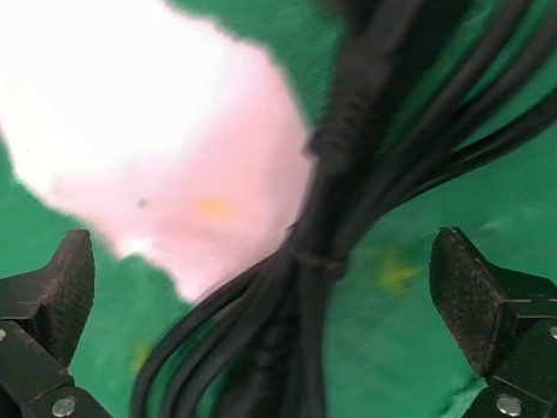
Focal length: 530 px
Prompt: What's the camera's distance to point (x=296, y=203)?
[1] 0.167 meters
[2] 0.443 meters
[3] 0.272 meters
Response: 1

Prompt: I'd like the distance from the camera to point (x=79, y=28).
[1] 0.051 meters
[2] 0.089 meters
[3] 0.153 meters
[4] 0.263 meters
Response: 3

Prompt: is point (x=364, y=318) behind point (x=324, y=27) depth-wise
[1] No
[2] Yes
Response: 2

